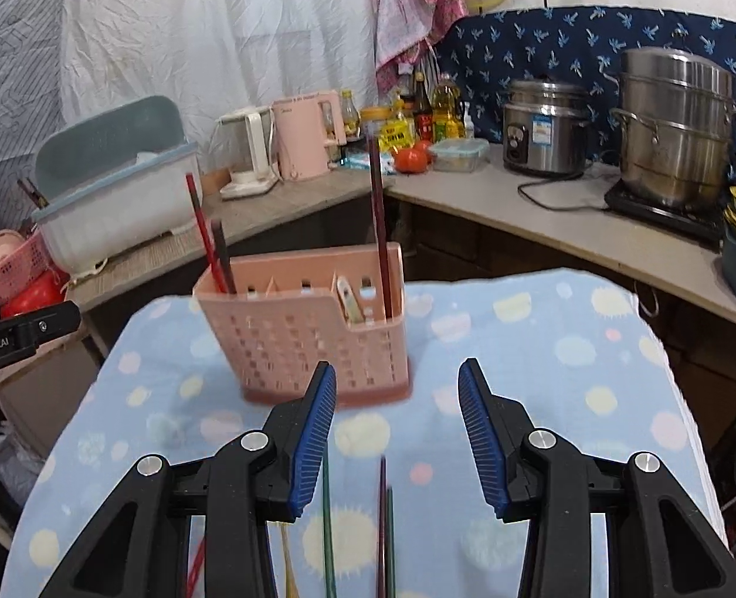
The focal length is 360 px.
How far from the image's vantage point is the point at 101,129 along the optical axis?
0.615 m

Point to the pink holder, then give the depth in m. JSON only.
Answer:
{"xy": [301, 325], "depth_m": 0.301}

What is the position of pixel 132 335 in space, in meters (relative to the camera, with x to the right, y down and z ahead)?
(-0.385, 0.063, 0.503)

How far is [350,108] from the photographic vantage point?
1.104 meters

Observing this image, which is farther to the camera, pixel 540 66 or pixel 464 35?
pixel 464 35

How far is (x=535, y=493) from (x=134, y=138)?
98.5 centimetres

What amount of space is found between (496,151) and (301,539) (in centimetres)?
125.4

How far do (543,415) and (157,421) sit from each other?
422 mm

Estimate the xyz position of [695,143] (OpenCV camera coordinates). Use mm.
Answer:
(603, -284, 421)

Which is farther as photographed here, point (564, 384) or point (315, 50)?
point (315, 50)

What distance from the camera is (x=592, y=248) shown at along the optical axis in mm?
526

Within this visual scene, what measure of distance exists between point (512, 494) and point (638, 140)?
0.764m

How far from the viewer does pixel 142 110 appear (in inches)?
25.72

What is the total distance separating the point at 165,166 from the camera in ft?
2.038

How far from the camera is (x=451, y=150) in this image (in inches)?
35.88

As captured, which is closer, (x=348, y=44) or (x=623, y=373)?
(x=623, y=373)

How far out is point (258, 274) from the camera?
35.1 centimetres

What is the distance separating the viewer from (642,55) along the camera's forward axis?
1.376ft
